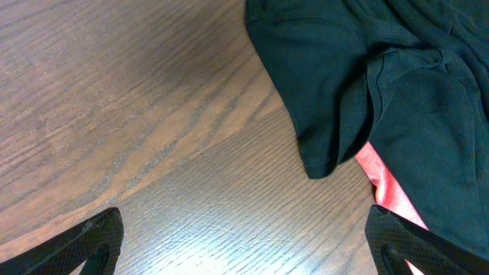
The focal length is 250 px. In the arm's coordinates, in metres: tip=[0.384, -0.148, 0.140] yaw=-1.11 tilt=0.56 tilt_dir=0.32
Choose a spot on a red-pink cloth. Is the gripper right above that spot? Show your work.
Red-pink cloth: pixel (390, 187)
Where the gripper would land: (229, 190)
Error right in the image ≈ 0.163 m
Error up in the image ≈ 0.004 m
Image right, in the arm's axes = (cos(yaw), sin(yaw)) = (cos(-1.11), sin(-1.11)) = (0.445, -0.896)
Image up, in the arm's axes = (-sin(yaw), cos(yaw)) = (0.896, 0.445)
Move = error right × image right + error up × image up = 0.163 × (0.445, -0.896) + 0.004 × (0.896, 0.445) = (0.076, -0.144) m
Target = tip + move = (0.384, -0.148) + (0.076, -0.144) = (0.460, -0.292) m
Length of the move = √(0.076² + (-0.144)²) = 0.163 m
Lined up (within 0.02 m)? 0.163 ≥ 0.02, so no
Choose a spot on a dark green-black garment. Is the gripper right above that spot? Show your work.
Dark green-black garment: pixel (382, 76)
Where the gripper would land: (229, 190)
Error right in the image ≈ 0.145 m
Error up in the image ≈ 0.111 m
Image right, in the arm's axes = (cos(yaw), sin(yaw)) = (cos(-1.11), sin(-1.11)) = (0.445, -0.896)
Image up, in the arm's axes = (-sin(yaw), cos(yaw)) = (0.896, 0.445)
Move = error right × image right + error up × image up = 0.145 × (0.445, -0.896) + 0.111 × (0.896, 0.445) = (0.164, -0.081) m
Target = tip + move = (0.384, -0.148) + (0.164, -0.081) = (0.548, -0.229) m
Length of the move = √(0.164² + (-0.081)²) = 0.183 m
Lined up (within 0.02 m)? 0.183 ≥ 0.02, so no
